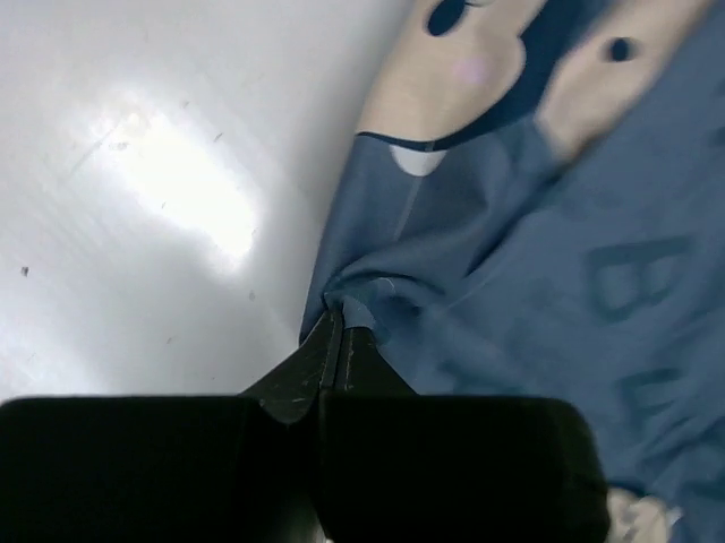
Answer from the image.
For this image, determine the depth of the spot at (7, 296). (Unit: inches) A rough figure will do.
8 in
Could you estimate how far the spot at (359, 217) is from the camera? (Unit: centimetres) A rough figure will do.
21 cm
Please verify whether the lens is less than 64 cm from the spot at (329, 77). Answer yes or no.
Yes
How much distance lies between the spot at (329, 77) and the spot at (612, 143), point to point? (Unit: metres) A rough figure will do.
0.16 m
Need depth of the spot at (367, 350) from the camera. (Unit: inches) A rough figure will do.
4 in
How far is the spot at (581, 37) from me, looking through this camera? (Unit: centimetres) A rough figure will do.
21 cm
